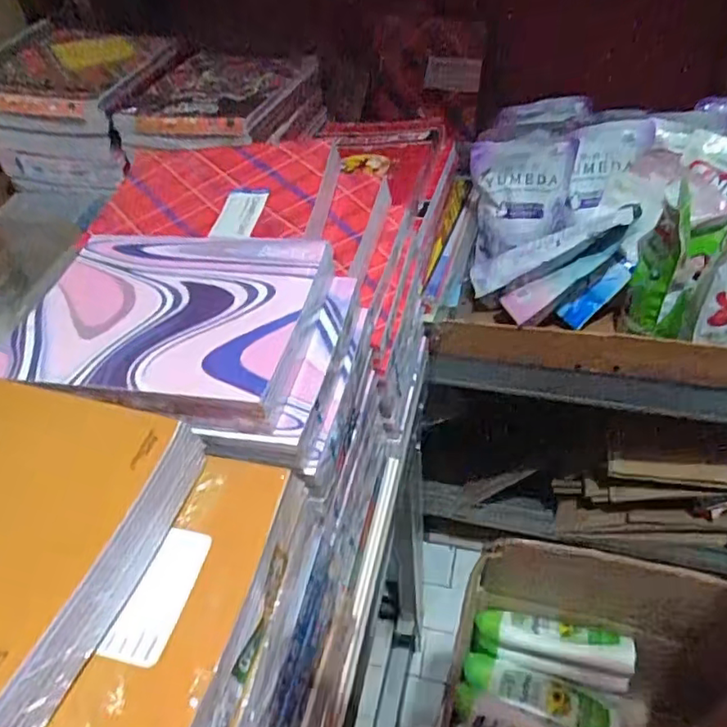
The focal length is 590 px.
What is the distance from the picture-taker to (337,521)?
0.48 m

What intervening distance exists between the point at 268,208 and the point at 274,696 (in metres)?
0.37

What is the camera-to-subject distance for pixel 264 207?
0.51m

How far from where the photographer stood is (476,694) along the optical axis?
657 mm

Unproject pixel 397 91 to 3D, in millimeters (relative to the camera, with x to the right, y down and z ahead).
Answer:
(56, -449, 964)

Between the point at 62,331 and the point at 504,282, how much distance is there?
52.4cm

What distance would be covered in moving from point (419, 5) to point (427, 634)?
1153mm

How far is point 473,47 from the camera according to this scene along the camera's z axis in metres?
0.85

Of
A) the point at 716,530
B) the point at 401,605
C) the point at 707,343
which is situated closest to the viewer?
the point at 707,343

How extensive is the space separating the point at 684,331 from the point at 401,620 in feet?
2.51

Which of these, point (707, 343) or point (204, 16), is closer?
point (707, 343)

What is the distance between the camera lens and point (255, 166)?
1.864 feet

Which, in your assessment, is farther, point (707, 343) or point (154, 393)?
point (707, 343)

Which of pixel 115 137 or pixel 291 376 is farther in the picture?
pixel 115 137

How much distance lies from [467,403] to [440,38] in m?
0.51

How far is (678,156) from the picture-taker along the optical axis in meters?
0.75

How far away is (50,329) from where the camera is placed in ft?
1.39

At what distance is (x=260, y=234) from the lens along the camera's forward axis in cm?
48.5

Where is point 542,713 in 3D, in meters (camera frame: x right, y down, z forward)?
(0.198, 0.387, 0.667)

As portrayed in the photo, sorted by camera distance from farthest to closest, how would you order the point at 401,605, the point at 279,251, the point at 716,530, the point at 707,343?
the point at 401,605 → the point at 716,530 → the point at 707,343 → the point at 279,251

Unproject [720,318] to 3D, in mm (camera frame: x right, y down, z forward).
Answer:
(410, -52, 680)

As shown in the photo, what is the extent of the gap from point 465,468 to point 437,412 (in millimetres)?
324

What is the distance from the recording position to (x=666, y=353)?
2.317 ft
